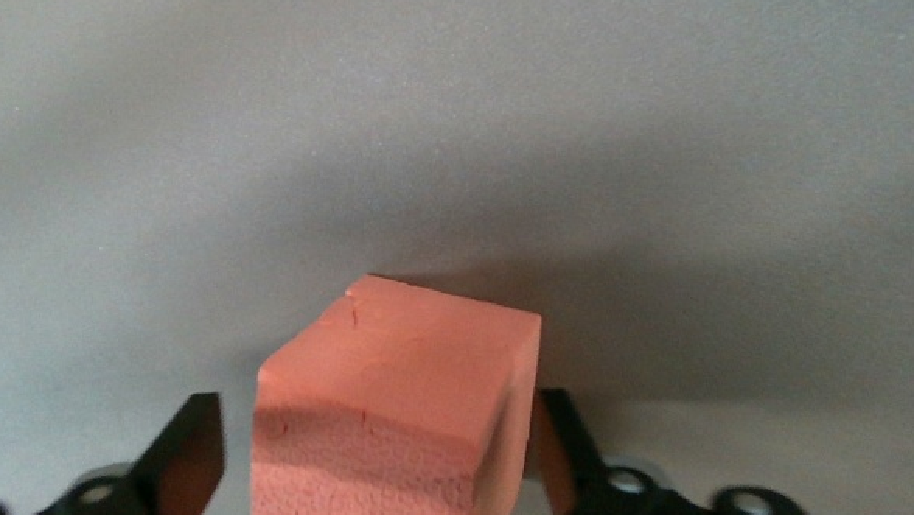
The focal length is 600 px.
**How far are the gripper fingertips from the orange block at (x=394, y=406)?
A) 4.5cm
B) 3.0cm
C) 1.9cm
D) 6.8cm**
A)

